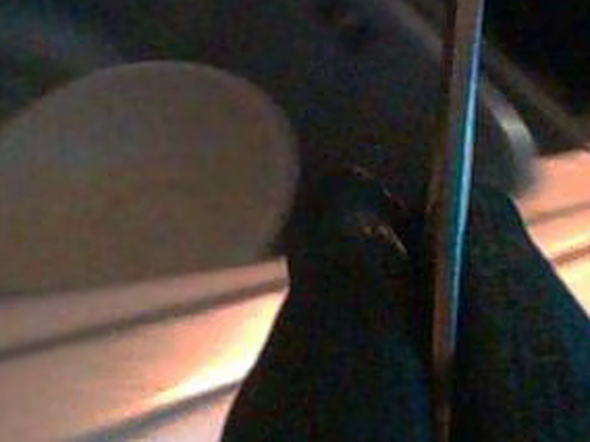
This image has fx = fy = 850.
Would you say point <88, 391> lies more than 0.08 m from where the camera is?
yes
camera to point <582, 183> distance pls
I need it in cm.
39.7 cm
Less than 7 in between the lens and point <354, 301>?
yes
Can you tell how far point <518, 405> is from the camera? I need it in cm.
6.3 cm
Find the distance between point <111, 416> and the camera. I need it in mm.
161 mm
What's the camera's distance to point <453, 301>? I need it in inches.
2.9 in
